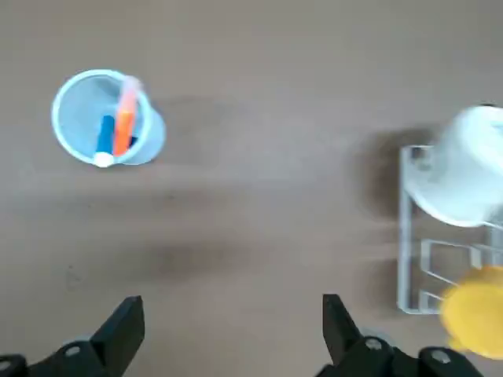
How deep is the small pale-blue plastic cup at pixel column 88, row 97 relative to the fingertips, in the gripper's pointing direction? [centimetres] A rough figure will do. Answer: That'd be 17 centimetres.
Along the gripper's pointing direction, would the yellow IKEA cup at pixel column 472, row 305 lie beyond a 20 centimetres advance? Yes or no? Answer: no
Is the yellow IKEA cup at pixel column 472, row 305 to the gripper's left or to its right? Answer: Right, I think.
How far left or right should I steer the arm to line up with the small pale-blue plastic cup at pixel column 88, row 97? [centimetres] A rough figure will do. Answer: It's 16 centimetres left.
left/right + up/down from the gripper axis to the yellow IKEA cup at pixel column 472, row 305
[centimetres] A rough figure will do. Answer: It's 21 centimetres right and 6 centimetres down.
